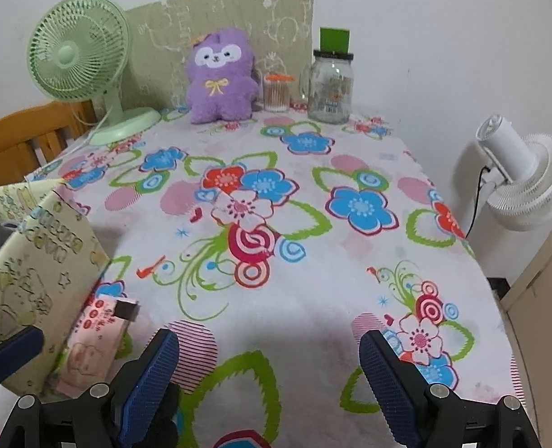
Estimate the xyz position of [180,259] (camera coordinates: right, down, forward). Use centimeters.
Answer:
(-8.5, 3.0, 23.5)

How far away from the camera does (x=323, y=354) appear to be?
0.17 metres

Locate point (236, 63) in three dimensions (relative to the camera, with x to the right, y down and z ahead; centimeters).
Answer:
(-7.0, -30.8, 46.2)

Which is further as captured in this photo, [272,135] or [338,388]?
[272,135]

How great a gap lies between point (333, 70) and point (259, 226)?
340mm

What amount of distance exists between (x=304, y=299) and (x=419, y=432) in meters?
0.15

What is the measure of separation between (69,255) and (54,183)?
0.06 metres

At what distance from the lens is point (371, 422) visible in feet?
0.43

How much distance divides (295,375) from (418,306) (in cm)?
11.4

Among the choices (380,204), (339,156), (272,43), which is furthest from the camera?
(272,43)

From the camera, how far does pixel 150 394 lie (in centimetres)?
7.5

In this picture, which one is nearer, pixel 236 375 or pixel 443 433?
pixel 443 433

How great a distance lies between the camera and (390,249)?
9.68 inches

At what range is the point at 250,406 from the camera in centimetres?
14.1

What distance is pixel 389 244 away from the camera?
0.25 m

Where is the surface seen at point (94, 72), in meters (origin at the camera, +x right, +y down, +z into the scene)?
(-0.305, -0.274, 0.352)

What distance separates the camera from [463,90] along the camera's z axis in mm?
525

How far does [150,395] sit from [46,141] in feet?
2.90

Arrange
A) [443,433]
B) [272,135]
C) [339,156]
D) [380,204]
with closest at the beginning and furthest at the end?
[443,433]
[380,204]
[339,156]
[272,135]

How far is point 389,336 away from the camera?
17.5cm

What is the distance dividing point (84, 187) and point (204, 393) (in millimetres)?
357

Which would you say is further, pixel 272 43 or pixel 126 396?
pixel 272 43

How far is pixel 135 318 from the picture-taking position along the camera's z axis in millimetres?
187
